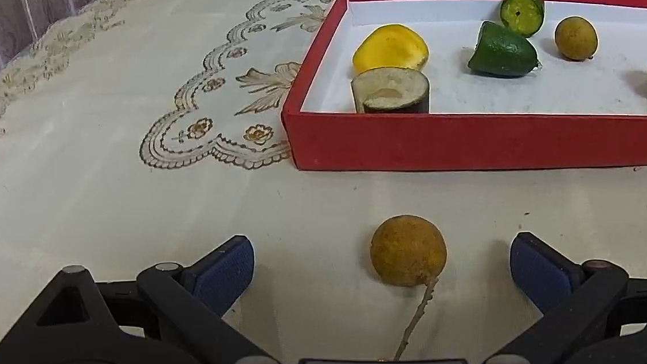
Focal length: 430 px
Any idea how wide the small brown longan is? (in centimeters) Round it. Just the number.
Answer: 3
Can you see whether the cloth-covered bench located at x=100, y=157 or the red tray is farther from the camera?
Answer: cloth-covered bench
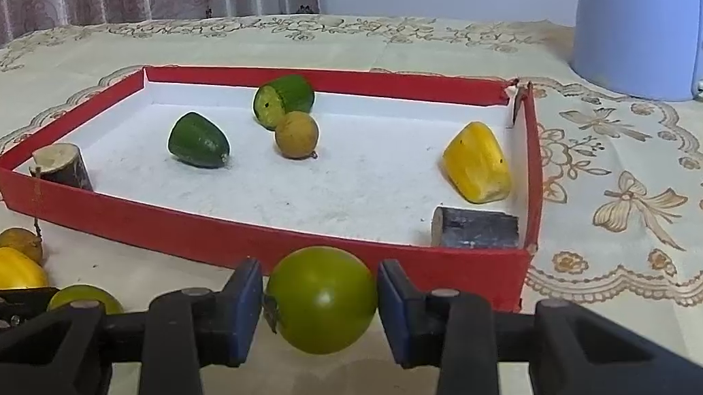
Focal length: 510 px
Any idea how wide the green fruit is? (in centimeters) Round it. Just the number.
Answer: 3
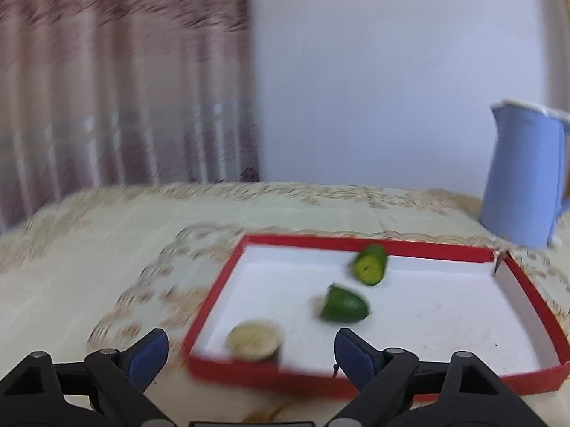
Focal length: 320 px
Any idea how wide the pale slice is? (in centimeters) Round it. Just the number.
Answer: 4
